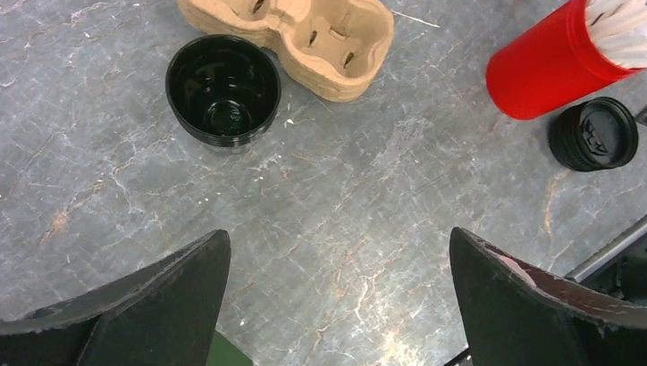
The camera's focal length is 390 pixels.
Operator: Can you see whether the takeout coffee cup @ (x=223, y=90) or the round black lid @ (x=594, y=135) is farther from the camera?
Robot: round black lid
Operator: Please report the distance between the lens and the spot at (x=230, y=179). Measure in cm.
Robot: 41.7
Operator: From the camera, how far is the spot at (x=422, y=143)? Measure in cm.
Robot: 47.2
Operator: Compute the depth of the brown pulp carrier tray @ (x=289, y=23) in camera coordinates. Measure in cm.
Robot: 37.8
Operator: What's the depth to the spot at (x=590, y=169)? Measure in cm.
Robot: 48.9
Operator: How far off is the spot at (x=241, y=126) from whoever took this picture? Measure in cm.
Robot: 40.2
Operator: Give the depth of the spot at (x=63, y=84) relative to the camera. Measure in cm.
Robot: 39.7
